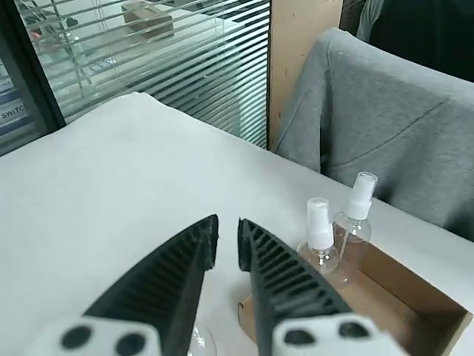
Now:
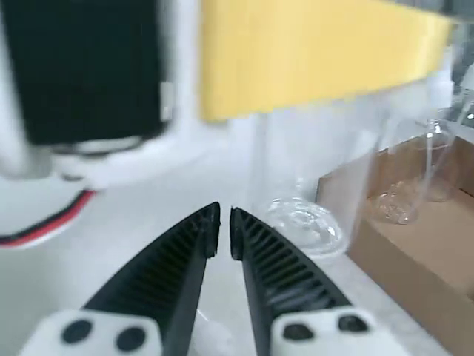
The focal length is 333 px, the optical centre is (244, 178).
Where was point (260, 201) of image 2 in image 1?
hidden
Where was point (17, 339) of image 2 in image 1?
out of view
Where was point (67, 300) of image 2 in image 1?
out of view
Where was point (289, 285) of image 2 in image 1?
on the gripper
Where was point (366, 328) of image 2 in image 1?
on the gripper
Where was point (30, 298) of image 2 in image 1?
out of view
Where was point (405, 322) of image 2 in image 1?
out of view
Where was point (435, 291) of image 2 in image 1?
out of view
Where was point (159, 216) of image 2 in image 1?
hidden
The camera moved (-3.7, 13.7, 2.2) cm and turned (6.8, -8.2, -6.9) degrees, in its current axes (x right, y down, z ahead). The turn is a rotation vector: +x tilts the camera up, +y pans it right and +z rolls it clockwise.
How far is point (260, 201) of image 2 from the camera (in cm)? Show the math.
In image 1: hidden, so can't triangulate
Depth: about 35.5 cm
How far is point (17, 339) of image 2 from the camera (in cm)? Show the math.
In image 1: out of view, so can't triangulate
Depth: about 23.6 cm
